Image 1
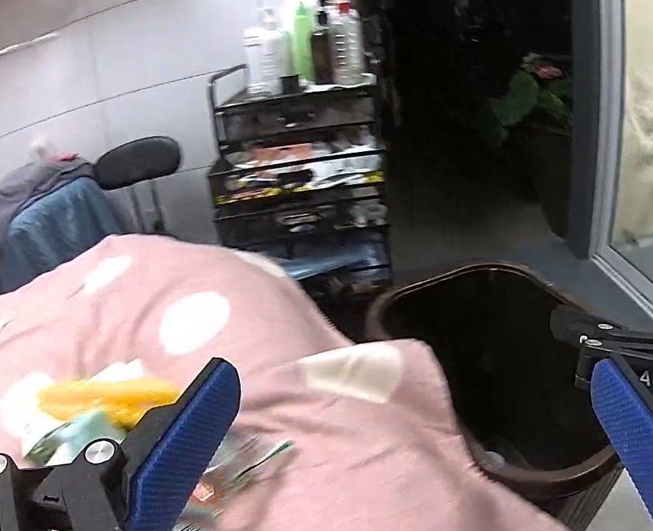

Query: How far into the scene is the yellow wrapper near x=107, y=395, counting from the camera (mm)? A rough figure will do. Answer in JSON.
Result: {"answer_mm": 227}
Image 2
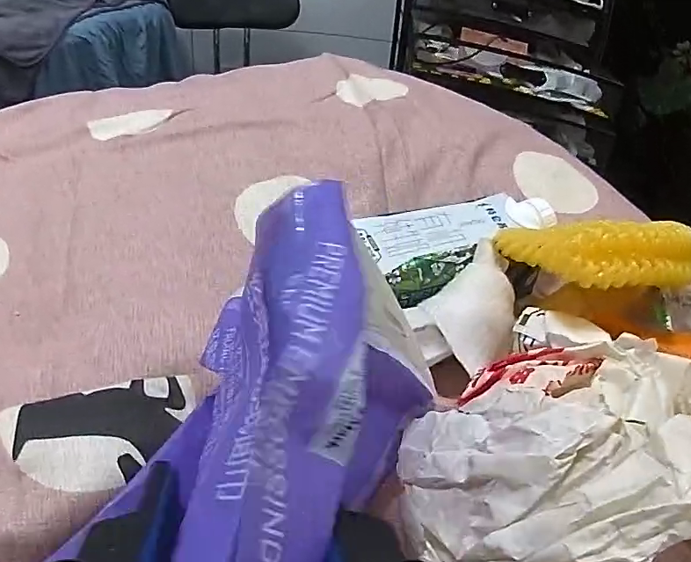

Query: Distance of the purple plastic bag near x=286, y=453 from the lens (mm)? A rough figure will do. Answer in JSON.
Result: {"answer_mm": 88}
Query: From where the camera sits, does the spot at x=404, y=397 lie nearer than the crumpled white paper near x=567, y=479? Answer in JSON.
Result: {"answer": false}
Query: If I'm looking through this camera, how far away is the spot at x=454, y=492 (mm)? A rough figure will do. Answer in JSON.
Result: {"answer_mm": 133}
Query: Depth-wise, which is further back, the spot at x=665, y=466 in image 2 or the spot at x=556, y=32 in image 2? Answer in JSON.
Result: {"answer": "spot at x=556, y=32 in image 2"}
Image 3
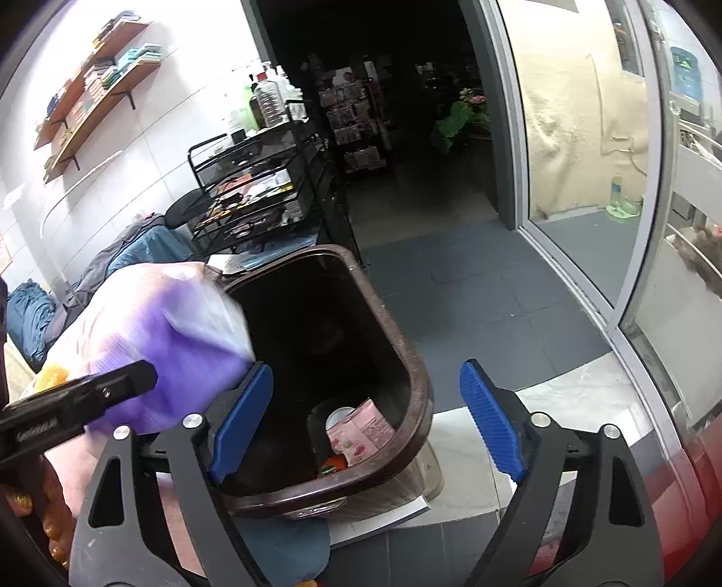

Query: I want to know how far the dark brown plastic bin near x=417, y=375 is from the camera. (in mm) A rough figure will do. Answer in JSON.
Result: {"answer_mm": 176}
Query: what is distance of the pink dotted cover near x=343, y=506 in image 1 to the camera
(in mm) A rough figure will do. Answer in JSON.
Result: {"answer_mm": 198}
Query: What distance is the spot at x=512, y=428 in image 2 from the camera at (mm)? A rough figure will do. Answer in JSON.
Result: {"answer_mm": 134}
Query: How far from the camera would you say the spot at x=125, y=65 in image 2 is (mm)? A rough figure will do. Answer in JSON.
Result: {"answer_mm": 940}
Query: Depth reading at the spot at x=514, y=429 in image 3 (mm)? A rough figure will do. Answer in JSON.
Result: {"answer_mm": 67}
